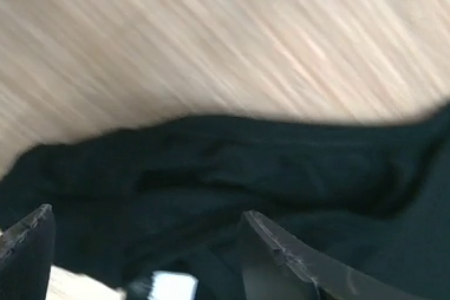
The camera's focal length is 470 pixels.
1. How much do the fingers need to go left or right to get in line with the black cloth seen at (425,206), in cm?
15.4 cm to the right
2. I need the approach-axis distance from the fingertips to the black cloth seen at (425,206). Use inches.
2.5 in
